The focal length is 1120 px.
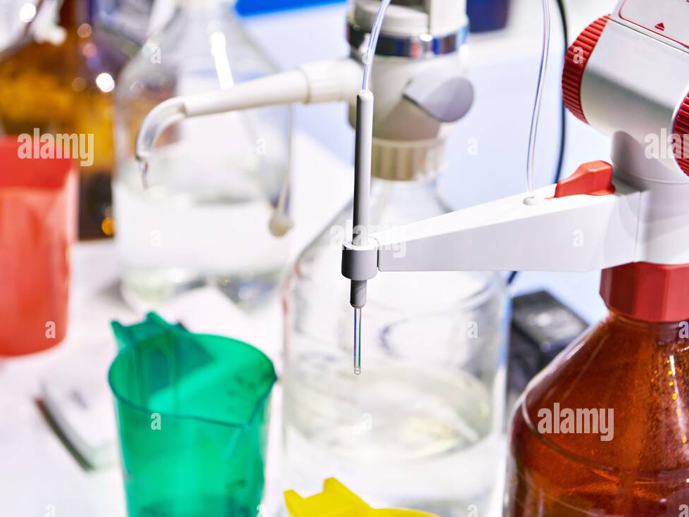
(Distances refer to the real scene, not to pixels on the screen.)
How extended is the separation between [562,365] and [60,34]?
557 mm

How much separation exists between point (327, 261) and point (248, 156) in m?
0.28

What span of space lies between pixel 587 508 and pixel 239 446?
0.17 metres

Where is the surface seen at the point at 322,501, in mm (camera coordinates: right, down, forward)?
(-9, 104, 480)

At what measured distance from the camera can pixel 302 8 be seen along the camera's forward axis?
1307 millimetres

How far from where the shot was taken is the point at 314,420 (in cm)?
64

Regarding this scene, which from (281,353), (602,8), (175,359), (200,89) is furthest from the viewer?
(602,8)

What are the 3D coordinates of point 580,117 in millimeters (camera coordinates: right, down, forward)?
(99, -59, 469)

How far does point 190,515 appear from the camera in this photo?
0.56 metres

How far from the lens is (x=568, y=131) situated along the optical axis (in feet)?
3.74

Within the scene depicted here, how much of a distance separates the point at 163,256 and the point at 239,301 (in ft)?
0.22

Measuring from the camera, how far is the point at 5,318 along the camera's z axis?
0.75 meters

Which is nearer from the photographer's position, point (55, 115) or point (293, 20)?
point (55, 115)

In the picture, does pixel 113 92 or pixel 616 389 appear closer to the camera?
pixel 616 389

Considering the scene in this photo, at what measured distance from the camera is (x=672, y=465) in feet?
1.55

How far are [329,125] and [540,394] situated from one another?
0.75m

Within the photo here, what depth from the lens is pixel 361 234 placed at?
401 millimetres

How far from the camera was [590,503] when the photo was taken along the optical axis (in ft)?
1.59

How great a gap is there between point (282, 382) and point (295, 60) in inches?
26.0

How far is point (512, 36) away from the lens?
4.02ft

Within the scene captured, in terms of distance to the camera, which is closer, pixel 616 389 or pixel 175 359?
pixel 616 389

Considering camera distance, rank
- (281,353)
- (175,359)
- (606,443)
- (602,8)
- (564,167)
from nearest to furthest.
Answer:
(606,443) < (175,359) < (281,353) < (564,167) < (602,8)

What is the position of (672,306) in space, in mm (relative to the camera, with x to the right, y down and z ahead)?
(138, 20, 470)
